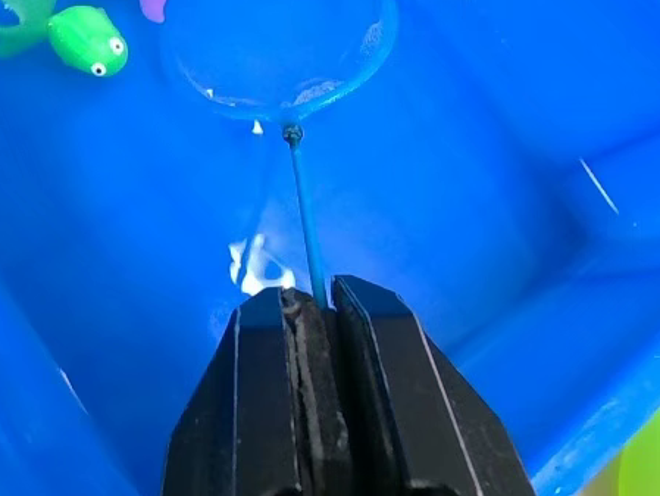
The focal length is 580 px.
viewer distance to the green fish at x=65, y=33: 15 cm
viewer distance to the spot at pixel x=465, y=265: 18 cm
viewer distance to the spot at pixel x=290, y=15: 18 cm
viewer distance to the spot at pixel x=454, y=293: 18 cm
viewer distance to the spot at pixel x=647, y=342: 13 cm
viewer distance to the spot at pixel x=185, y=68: 17 cm
